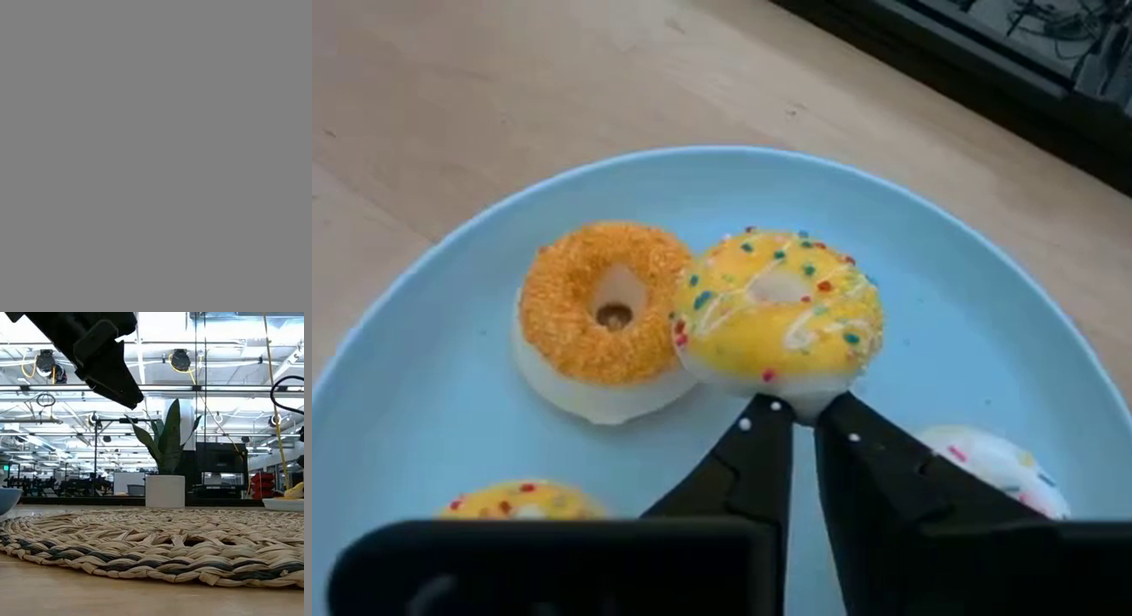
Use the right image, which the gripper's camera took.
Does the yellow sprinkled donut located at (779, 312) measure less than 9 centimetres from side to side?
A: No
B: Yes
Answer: B
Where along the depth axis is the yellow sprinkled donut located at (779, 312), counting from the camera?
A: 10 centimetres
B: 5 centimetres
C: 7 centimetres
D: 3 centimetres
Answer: A
